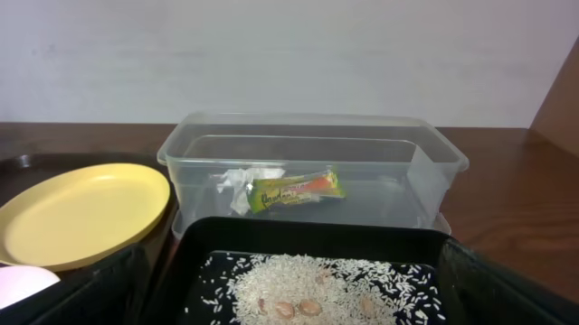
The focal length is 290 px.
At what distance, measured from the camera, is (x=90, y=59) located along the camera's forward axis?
54.3 centimetres

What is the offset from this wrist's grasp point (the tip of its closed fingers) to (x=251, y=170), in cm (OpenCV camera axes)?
(-3.5, -2.6, 19.9)

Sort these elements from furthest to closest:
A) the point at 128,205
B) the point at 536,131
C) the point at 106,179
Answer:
the point at 536,131 → the point at 106,179 → the point at 128,205

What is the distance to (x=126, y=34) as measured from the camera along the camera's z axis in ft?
1.713

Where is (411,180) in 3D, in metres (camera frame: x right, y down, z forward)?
(0.138, 0.021, 0.326)

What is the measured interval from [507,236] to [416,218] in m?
0.110

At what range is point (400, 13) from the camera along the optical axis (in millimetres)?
510

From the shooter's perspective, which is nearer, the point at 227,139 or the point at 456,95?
the point at 227,139

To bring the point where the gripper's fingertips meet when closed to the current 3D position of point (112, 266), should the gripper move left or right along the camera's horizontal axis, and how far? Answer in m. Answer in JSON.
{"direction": "left", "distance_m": 0.047}

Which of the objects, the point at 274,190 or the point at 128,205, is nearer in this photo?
the point at 274,190

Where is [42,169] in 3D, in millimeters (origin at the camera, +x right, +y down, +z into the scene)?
(-375, 12, 445)

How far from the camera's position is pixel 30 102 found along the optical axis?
23.08 inches

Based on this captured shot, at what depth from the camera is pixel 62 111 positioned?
59.8cm

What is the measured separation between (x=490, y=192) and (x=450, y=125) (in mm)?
245

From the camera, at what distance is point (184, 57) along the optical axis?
1.787ft

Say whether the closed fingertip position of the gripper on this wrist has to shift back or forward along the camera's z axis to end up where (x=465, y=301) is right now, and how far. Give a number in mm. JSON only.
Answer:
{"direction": "back", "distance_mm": 19}

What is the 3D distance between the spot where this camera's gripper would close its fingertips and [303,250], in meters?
0.225

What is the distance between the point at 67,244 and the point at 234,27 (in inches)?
16.23

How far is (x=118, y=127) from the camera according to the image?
1.960 feet

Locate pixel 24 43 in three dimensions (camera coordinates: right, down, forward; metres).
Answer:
(-0.474, -0.213, 0.527)

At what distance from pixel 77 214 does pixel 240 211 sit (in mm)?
207

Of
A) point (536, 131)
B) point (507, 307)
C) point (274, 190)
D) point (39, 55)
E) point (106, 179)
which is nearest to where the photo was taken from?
point (507, 307)

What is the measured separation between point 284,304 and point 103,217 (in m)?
0.248

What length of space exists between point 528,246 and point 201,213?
377 mm

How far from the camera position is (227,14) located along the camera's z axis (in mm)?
508

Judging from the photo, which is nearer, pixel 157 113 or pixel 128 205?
pixel 128 205

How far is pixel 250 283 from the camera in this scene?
28.1 centimetres
